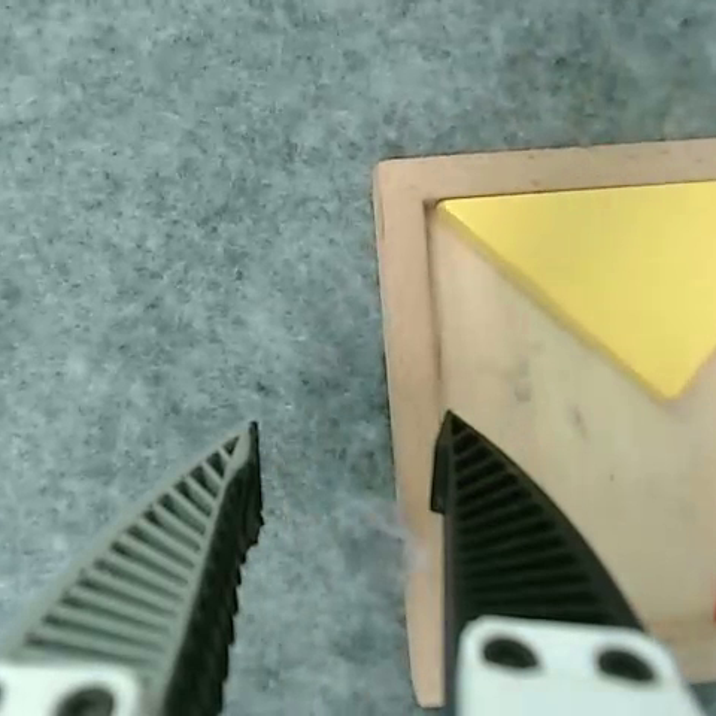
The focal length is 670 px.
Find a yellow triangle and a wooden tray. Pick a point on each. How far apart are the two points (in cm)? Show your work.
Yellow triangle: at (651, 269), depth ≈ 15.3 cm
Wooden tray: at (648, 473), depth ≈ 15.8 cm
Offset across the image ≈ 4.7 cm
Depth offset = 15.8 − 15.3 = 0.5 cm
Total distance = √(offset across the image² + depth offset²) = √(4.7² + 0.5²) = 4.7 cm
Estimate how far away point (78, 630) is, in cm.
8.1
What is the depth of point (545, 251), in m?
0.15
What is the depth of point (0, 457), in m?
0.16
